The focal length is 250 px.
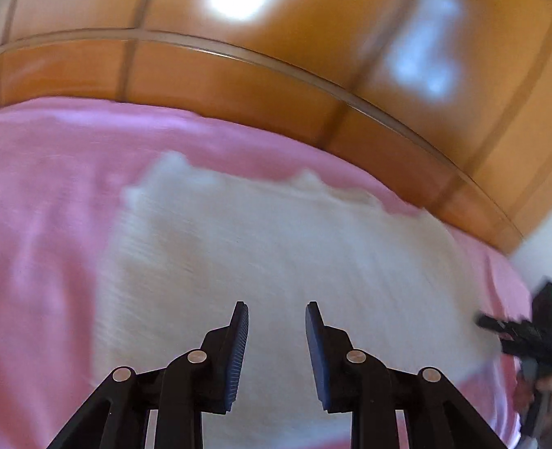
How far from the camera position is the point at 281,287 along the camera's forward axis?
0.679 ft

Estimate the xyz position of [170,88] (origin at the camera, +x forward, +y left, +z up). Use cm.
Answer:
(36.2, 18.2, 24.0)

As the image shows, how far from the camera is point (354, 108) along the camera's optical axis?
1.359 ft

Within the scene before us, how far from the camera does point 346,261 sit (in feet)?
0.831

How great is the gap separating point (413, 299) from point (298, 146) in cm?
31.0

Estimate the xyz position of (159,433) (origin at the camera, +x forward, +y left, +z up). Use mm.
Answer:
(40, 29, -50)

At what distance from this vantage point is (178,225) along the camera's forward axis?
0.713 ft

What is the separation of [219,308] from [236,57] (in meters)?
0.377

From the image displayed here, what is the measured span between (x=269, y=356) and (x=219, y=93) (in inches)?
15.82

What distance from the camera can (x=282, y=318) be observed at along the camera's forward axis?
0.616 feet

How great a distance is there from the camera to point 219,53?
13.18 inches

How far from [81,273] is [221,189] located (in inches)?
6.60

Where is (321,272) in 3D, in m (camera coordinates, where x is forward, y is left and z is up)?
(0.232, -0.044, -0.045)

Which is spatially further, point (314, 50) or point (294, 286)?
point (314, 50)

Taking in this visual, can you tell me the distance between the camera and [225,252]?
214 mm

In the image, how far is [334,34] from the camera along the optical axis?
0.319 m

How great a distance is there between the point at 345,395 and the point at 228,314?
0.423 feet

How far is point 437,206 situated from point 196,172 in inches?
23.63

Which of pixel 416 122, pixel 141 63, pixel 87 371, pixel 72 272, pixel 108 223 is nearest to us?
pixel 87 371

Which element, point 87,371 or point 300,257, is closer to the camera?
point 87,371

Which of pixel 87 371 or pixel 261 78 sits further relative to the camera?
pixel 261 78

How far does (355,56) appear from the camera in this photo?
1.132 ft

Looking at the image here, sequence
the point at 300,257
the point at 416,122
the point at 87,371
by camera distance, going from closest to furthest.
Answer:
the point at 87,371 → the point at 300,257 → the point at 416,122
